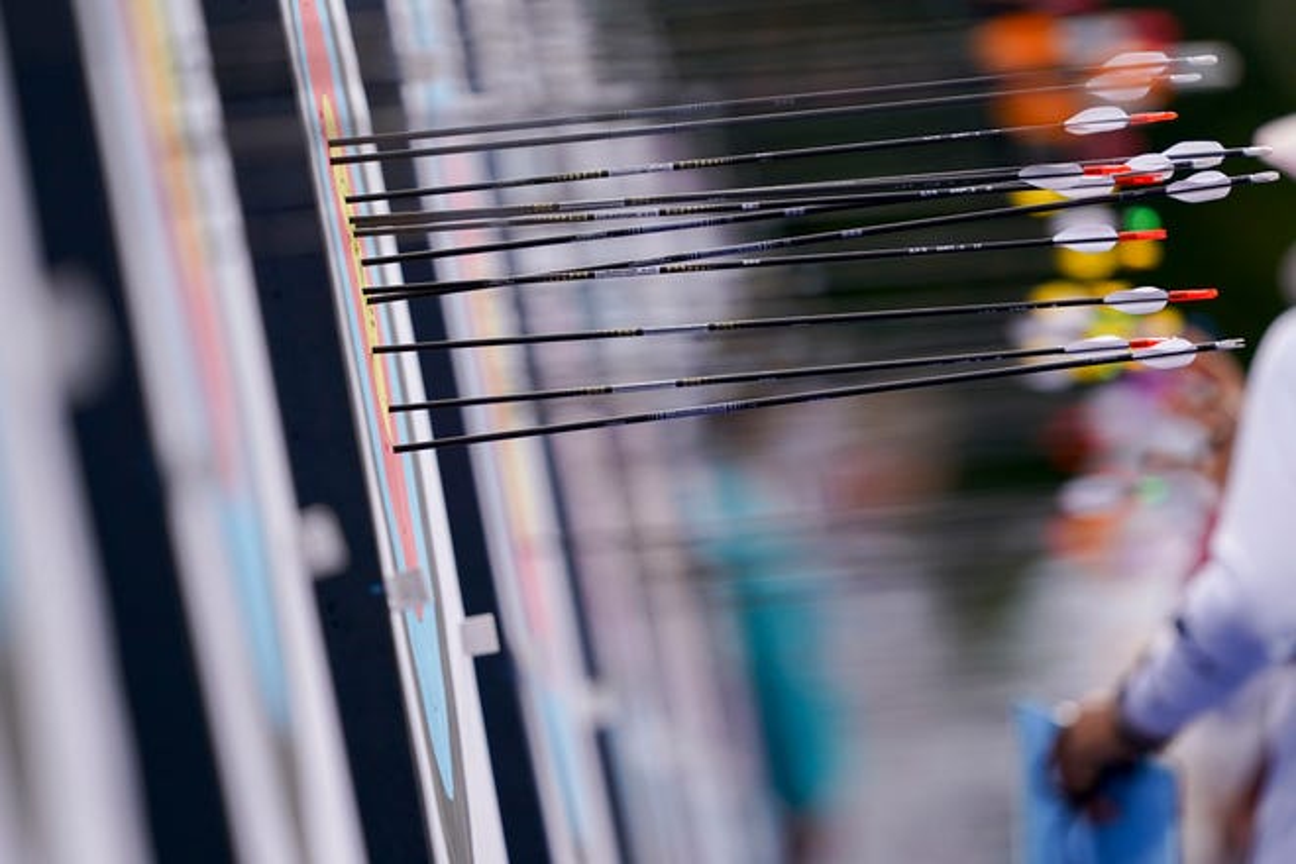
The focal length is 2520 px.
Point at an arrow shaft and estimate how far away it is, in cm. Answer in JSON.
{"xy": [717, 105], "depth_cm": 185.7}
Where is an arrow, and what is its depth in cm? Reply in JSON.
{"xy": [902, 181], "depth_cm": 185.7}
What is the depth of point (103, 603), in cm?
173.2
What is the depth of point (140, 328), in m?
1.78
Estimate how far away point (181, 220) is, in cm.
186.1
